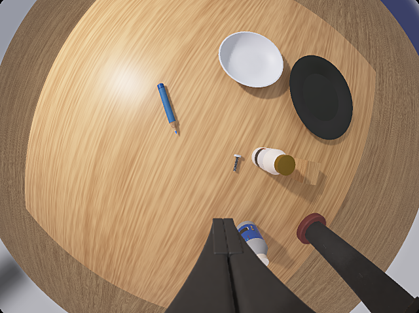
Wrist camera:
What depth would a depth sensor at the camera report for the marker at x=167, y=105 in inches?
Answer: roughly 12 in
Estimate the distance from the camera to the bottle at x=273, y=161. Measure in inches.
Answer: roughly 9 in
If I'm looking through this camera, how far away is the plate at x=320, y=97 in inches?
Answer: roughly 12 in
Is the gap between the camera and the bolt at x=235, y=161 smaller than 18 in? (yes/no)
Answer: yes
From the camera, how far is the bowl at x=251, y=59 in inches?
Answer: roughly 12 in
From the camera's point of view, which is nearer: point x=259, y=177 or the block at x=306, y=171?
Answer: the block at x=306, y=171
